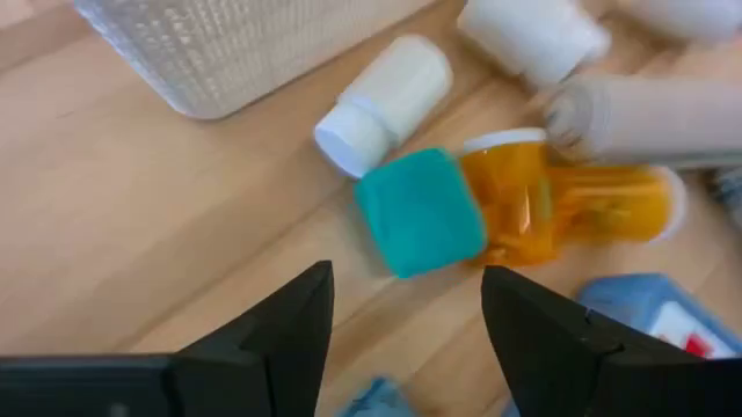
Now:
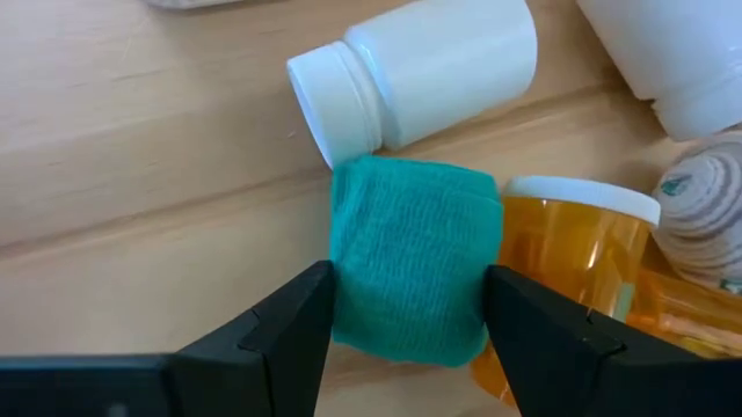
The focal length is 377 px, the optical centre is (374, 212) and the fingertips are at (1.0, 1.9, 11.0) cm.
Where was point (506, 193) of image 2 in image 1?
[462, 154]
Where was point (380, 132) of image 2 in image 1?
[387, 143]
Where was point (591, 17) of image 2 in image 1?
[471, 36]
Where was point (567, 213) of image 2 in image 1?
[501, 151]
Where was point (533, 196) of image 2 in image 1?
[477, 150]
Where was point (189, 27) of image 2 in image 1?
[227, 127]
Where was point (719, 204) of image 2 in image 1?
[577, 120]
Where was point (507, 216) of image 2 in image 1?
[466, 167]
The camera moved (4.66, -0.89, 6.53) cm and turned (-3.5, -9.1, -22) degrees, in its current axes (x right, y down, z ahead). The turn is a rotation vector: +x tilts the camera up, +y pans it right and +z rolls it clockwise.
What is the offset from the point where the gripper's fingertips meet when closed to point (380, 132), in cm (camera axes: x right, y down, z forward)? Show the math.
Same point in image 1: (387, 143)
Lens distortion: small
Corrected for the turn = (387, 143) rotated by (3.5, 9.1, 22) degrees = (477, 139)
Parallax in x = 477 − 380 = 97 px
Pixels from centre = 477 − 374 = 103 px
Depth = (focal length × move right − pixels from centre × move ahead) ÷ parallax = (377 × 4.66 − 103 × 6.53) ÷ 97 = (1756.82 − 672.59) ÷ 97 = 1084.23 ÷ 97 = 11.2 cm
Right of the camera = (x − centre x) × depth ÷ focal length = (380 − 374) × 11.2 ÷ 377 = 0.2 cm
Down from the camera = (y − centre y) × depth ÷ focal length = (132 − 212) × 11.2 ÷ 377 = -2.4 cm
From the fingertips = (right, down, depth) − fingertips = (0.2, -2.4, 11.2) − (1.0, 1.9, 11.0) = (-0.8, -4.3, 0.2) cm
Between the fingers? no
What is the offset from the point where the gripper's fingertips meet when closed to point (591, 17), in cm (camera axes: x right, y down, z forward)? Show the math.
Same point in image 1: (471, 36)
Lens distortion: small
Corrected for the turn = (471, 36) rotated by (3.5, 9.1, 22) degrees = (612, 61)
Parallax in y = 61 − 17 = 44 px
Pixels from centre = 61 − 212 = -151 px
Depth = (focal length × move down − pixels from centre × move ahead) ÷ parallax = (377 × (-0.89) − (-151) × 6.53) ÷ 44 = (-335.53 − (-986.03)) ÷ 44 = 650.5 ÷ 44 = 14.8 cm
Right of the camera ≈ 8.7 cm
Down from the camera ≈ -7.8 cm
From the fingertips = (right, down, depth) − fingertips = (8.7, -7.8, 14.8) − (1.0, 1.9, 11.0) = (7.7, -9.7, 3.8) cm
Between the fingers? no
